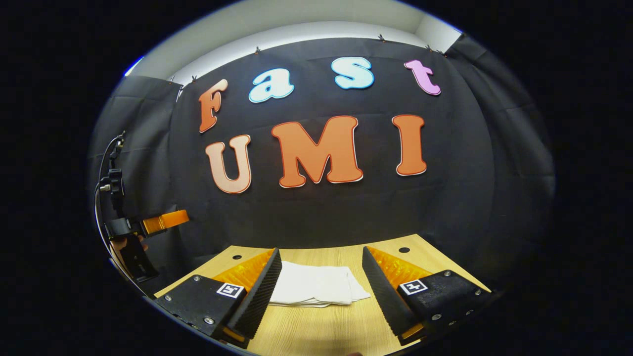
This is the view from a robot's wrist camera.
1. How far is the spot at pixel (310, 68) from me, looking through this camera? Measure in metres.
Roughly 0.551 m from the viewpoint.
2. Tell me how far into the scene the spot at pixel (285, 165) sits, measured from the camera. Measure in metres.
0.650 m from the camera.
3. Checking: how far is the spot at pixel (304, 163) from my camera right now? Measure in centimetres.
Roughly 63.4 cm from the viewpoint.
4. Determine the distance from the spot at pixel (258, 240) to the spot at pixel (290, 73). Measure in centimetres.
The distance is about 94.8 cm.
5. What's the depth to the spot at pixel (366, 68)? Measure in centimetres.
51.5 cm, roughly.
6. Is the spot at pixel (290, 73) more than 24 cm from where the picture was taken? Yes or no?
Yes.
